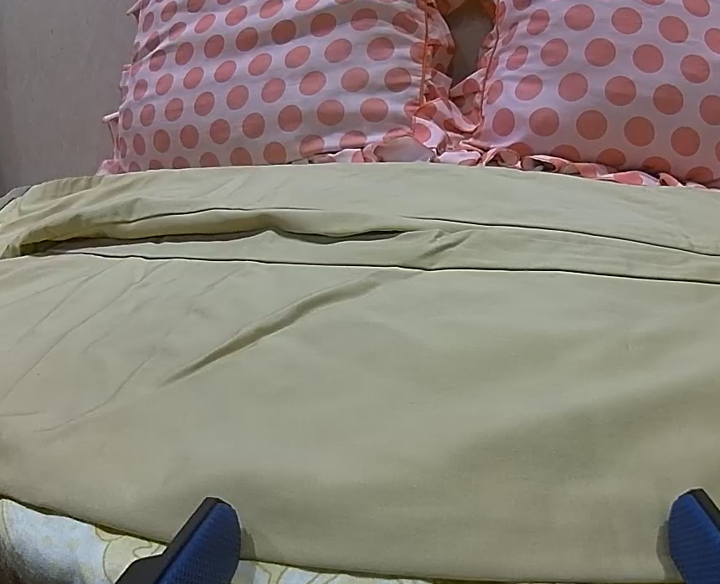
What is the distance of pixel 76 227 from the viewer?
35.1 centimetres

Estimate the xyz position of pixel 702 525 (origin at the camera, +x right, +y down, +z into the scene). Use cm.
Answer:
(6.7, 4.5, 7.8)

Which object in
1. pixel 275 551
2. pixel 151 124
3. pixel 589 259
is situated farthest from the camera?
pixel 151 124

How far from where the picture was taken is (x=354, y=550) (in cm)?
10.5

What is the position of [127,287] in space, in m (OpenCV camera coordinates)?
(-0.126, -0.005, 0.260)

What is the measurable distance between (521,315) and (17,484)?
0.19 meters

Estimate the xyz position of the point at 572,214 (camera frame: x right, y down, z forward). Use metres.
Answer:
(0.124, -0.048, 0.288)

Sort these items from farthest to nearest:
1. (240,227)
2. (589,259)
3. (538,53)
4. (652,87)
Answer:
(538,53) → (652,87) → (240,227) → (589,259)

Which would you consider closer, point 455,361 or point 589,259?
point 455,361

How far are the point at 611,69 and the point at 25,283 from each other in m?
0.51

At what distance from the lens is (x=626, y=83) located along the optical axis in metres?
0.40

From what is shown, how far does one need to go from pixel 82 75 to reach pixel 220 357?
0.81m

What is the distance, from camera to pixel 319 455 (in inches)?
5.18

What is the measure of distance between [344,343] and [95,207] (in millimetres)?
264

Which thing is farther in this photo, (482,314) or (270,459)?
(482,314)

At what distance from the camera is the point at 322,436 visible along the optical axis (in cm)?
13.9

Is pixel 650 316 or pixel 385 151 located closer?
pixel 650 316

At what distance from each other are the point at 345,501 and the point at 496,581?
41 millimetres

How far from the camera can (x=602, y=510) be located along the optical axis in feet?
0.34

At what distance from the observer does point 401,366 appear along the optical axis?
17.0 centimetres

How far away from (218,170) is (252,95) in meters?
0.14

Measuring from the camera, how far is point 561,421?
0.422 ft

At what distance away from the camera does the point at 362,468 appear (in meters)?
0.12
